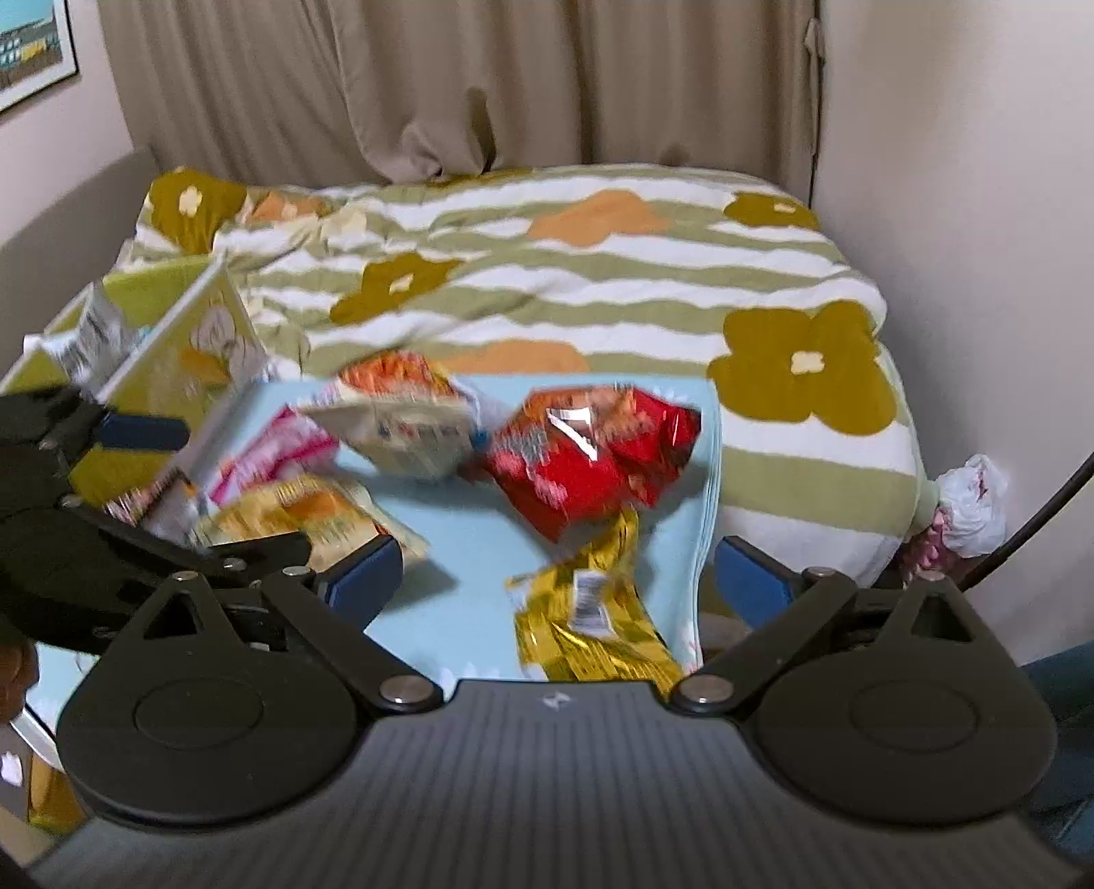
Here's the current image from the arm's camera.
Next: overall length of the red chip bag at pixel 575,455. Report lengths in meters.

0.114 m

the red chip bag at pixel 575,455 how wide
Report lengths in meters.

0.069 m

